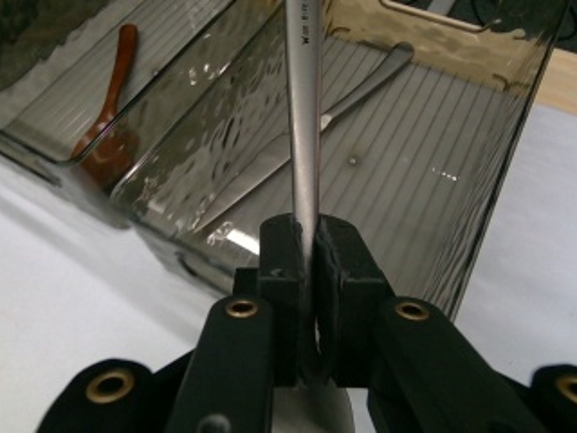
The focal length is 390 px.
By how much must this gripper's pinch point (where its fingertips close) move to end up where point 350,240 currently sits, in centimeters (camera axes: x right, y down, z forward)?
(1.2, -0.1, -2.5)

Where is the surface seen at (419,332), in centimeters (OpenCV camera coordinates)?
(2.1, 1.9, 6.4)

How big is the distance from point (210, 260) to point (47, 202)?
0.561ft

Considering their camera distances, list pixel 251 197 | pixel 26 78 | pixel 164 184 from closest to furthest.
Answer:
1. pixel 164 184
2. pixel 251 197
3. pixel 26 78

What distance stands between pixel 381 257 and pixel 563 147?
0.508 ft

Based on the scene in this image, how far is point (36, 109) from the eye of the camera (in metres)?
0.30

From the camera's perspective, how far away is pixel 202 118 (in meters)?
0.22

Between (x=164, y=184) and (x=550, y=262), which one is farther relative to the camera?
(x=550, y=262)

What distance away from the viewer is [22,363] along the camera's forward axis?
0.21 metres

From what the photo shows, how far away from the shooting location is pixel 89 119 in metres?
0.30

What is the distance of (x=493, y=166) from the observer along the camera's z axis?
0.21 m

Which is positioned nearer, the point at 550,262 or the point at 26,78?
the point at 550,262

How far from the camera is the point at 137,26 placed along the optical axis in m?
0.35

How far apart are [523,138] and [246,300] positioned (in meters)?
0.28

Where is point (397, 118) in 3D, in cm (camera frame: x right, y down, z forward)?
(8.0, -7.3, 29.5)

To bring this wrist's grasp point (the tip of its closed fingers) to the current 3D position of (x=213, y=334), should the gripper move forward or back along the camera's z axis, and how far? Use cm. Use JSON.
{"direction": "back", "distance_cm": 5.1}

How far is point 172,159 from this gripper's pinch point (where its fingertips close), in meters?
0.12

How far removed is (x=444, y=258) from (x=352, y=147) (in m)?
0.10

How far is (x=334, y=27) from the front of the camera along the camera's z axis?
336mm

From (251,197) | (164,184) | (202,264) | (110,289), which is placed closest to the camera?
(202,264)

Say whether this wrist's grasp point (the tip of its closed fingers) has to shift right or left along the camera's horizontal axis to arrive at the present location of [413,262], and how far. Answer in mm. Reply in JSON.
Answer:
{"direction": "right", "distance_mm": 74}

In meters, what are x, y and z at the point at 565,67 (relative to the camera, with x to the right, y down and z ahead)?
(0.227, -0.123, 0.335)

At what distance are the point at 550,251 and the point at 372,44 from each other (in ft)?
0.68

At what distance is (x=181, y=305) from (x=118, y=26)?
0.27 metres

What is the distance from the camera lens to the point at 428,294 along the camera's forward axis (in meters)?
0.23

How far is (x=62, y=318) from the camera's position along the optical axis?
0.742ft

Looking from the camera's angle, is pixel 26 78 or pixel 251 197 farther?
pixel 26 78
